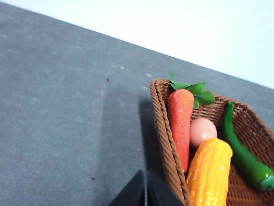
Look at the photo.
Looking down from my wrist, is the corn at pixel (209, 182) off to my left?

no

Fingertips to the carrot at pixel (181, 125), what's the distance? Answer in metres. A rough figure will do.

0.21

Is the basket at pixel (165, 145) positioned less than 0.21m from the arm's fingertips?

yes

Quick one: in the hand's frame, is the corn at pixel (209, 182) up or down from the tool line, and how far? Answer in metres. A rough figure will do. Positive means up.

-0.07

